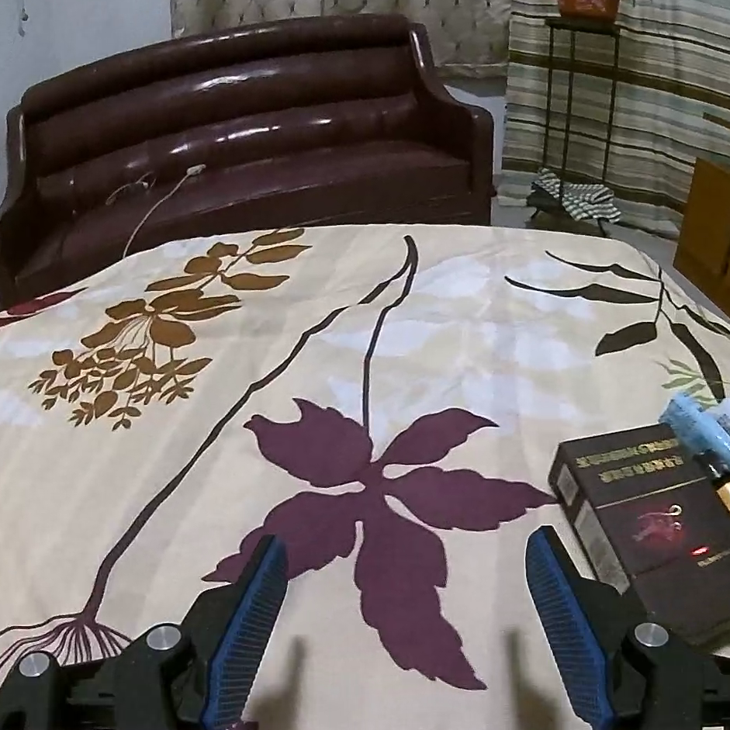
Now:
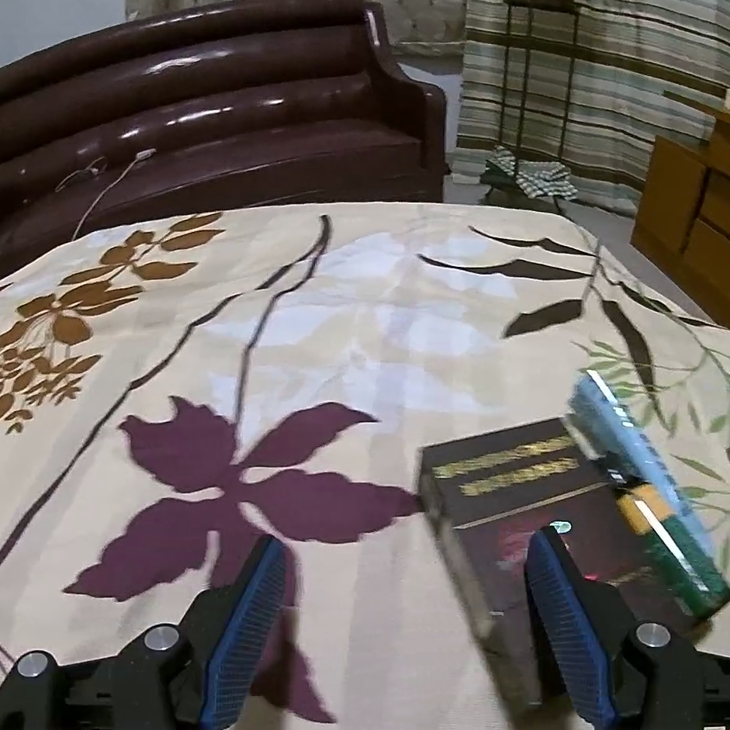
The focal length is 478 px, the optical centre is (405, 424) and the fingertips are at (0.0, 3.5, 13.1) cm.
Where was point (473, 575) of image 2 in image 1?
[609, 547]
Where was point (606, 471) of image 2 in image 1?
[706, 466]
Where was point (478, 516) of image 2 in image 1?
[613, 498]
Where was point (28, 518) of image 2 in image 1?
[150, 510]
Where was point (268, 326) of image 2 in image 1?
[379, 338]
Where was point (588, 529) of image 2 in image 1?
[697, 513]
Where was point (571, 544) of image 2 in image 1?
[686, 524]
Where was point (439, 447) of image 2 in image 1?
[574, 442]
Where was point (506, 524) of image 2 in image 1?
[635, 508]
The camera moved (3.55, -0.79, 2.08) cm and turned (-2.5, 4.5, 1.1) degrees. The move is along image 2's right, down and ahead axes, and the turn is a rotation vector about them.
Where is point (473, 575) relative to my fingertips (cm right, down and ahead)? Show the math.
Same point in image 1: (609, 547)
Lens distortion: too large to triangulate
Depth by eye ≈ 12.5 cm
Right of the camera ≈ 1.8 cm
Down from the camera ≈ 4.1 cm
Offset = (right, down, depth) - fingertips = (1.8, 4.1, 12.5) - (0.0, 3.5, 13.1) = (1.8, 0.6, -0.6) cm
Between the fingers? yes
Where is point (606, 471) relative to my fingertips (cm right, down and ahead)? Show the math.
Same point in image 1: (706, 466)
Lens distortion: too large to triangulate
Depth by eye ≈ 15.1 cm
Right of the camera ≈ 6.8 cm
Down from the camera ≈ 1.6 cm
Offset = (right, down, depth) - fingertips = (6.8, 1.6, 15.1) - (0.0, 3.5, 13.1) = (6.8, -1.9, 2.0) cm
Between the fingers? no
